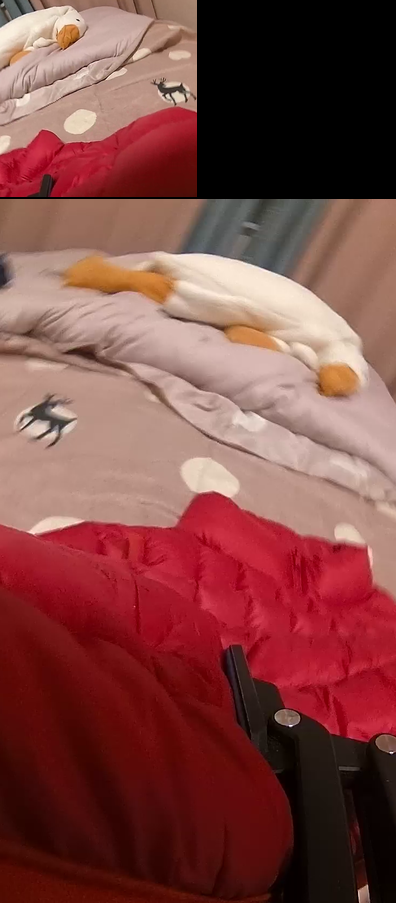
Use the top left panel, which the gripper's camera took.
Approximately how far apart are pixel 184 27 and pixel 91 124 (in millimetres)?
470

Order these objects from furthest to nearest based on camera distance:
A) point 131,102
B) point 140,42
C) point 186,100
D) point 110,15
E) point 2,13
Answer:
point 2,13 → point 110,15 → point 140,42 → point 131,102 → point 186,100

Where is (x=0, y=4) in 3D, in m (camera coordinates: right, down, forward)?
(-0.692, -0.772, 1.109)

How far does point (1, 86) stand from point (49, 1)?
0.933 m

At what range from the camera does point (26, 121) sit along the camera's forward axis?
1.363ft

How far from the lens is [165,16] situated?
1243 mm

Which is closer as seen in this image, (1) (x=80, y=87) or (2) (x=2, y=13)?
(1) (x=80, y=87)

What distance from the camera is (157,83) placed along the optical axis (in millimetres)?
386

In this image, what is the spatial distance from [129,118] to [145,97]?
6.5 centimetres

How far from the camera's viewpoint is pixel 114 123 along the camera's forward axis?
1.061 feet

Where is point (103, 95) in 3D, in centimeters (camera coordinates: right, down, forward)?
(1.2, -0.6, 40.8)

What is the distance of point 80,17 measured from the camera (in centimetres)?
75.5

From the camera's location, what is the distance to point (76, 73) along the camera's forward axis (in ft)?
1.748

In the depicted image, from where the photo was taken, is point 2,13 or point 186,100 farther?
point 2,13

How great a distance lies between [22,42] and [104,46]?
34.9cm

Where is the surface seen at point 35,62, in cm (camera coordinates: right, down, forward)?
(-20.6, -12.7, 57.4)

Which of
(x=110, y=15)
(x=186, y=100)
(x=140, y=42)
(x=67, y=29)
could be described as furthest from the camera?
(x=110, y=15)

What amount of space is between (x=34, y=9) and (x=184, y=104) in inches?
47.97

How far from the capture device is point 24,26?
2.237 ft

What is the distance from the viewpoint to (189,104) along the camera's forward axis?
0.306 m

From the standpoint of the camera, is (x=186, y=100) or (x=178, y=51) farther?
(x=178, y=51)

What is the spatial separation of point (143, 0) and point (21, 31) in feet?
3.422

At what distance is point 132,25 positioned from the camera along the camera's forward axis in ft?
2.147
